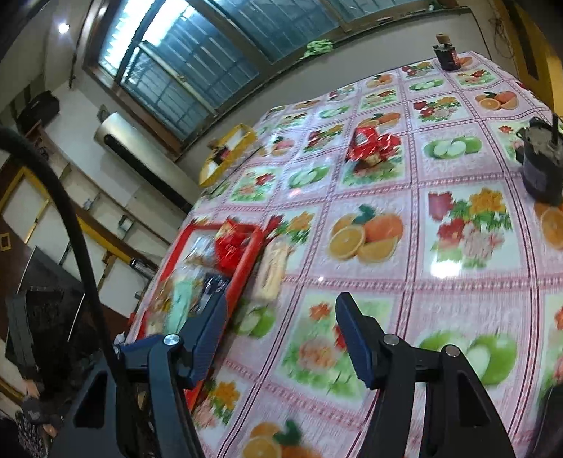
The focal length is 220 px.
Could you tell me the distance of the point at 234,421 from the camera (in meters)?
0.164

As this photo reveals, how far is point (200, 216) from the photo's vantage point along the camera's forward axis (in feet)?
1.566

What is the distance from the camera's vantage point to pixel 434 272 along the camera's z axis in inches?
6.01

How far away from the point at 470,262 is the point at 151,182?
2.154 meters

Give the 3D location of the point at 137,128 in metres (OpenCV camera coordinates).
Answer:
(-1.424, -1.016, 1.697)

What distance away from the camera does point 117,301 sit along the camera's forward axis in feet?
5.371

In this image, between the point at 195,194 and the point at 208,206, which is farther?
the point at 195,194

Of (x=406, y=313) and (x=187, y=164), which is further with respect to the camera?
(x=187, y=164)

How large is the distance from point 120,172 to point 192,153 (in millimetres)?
839

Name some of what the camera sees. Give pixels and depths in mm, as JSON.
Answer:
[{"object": "tray", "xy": [244, 279], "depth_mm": 272}]

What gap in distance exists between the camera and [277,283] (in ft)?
0.825

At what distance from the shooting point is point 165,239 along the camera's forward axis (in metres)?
1.986

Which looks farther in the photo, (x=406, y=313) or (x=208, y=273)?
(x=208, y=273)

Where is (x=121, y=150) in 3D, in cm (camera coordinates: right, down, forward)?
(-141.9, -72.0, 151.3)

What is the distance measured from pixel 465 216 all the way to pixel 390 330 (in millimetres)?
128

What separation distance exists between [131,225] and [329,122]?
6.688 feet

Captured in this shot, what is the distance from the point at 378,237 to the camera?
0.701 feet

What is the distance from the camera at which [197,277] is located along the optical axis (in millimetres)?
328
